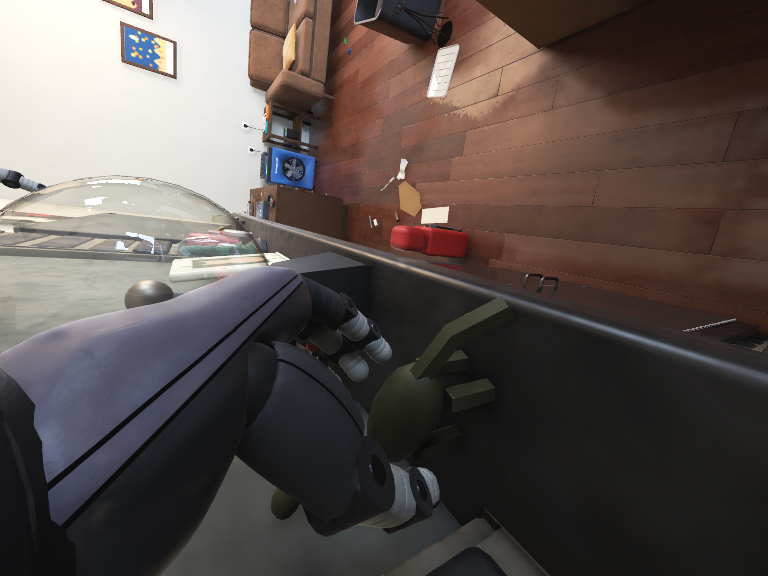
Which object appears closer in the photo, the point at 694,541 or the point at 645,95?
the point at 694,541

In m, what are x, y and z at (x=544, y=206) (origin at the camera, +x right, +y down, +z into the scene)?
(0.739, -0.375, 1.390)

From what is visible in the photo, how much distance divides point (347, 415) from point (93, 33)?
15.380ft

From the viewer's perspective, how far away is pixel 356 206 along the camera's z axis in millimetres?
2955

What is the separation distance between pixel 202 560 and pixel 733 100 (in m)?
1.541

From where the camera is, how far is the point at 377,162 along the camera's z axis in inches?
103.56

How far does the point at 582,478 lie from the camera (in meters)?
0.134

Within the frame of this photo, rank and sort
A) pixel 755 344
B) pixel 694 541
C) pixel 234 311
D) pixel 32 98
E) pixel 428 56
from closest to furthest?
pixel 234 311, pixel 694 541, pixel 755 344, pixel 428 56, pixel 32 98

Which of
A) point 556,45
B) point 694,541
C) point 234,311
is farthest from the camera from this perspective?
point 556,45

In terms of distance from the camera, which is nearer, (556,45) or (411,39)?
(556,45)

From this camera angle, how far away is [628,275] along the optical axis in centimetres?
112.2

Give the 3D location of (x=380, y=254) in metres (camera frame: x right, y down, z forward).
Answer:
(-0.003, -0.032, 0.290)

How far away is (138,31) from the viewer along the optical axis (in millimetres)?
3051

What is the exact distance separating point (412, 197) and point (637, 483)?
87.35 inches

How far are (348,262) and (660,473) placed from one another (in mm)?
248

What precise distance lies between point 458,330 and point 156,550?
119 mm

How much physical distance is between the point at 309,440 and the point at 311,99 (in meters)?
4.004

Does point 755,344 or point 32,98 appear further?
point 32,98

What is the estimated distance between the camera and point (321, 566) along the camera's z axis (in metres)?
0.162

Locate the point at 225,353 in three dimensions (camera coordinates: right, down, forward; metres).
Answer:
(-0.033, 0.013, 0.062)

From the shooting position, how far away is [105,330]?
51mm

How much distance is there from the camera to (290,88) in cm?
315.5

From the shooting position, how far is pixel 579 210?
49.80 inches
